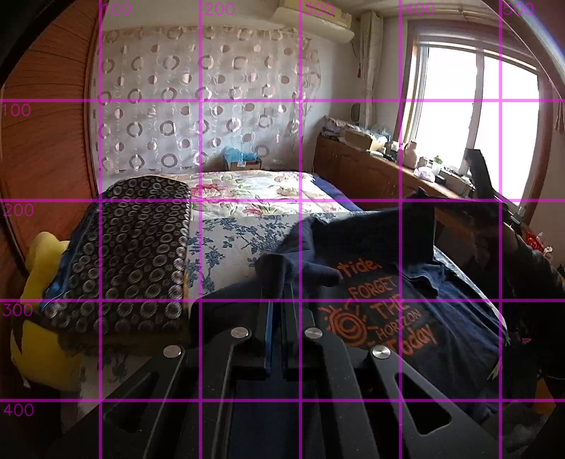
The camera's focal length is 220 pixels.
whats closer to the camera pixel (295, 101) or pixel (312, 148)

Pixel (295, 101).

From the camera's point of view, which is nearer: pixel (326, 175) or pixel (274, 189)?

Pixel (274, 189).

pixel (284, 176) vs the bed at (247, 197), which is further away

Pixel (284, 176).

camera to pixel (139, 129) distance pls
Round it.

Approx. 1.4 m.

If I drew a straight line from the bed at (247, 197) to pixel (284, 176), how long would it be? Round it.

Approx. 0.4 m.

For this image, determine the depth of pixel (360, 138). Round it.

Approx. 1.6 m.

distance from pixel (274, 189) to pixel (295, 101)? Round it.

Approx. 1.2 m.

